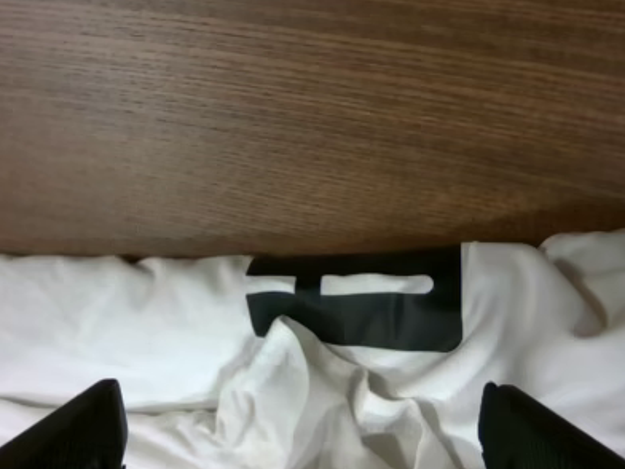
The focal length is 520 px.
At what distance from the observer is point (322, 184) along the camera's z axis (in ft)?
0.704

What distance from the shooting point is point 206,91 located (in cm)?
21.8

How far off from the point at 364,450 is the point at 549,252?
11.0 centimetres

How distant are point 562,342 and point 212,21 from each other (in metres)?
0.184

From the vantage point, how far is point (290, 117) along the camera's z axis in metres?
0.211

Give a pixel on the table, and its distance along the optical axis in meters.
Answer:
(319, 75), 0.205 meters

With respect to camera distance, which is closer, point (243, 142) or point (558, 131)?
point (558, 131)

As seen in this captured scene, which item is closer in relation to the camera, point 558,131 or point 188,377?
point 558,131

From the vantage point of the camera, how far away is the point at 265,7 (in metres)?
0.204

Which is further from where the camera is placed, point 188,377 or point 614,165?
point 188,377

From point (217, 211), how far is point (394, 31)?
4.15 inches

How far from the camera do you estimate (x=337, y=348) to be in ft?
0.709

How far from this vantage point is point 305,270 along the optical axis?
22.1 cm

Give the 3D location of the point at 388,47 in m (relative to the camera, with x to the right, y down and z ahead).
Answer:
(0.029, -0.072, 0.196)

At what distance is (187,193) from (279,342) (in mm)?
77

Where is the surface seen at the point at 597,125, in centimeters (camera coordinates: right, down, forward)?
(10.3, -3.9, 18.4)

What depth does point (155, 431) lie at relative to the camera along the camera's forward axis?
0.258m

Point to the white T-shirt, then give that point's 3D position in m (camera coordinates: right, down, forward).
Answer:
[16,315], at (-0.151, 0.041, 0.264)

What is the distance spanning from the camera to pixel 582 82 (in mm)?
182

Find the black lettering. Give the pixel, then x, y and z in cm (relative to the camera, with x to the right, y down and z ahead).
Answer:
[357, 299], at (1.8, 2.5, 20.4)
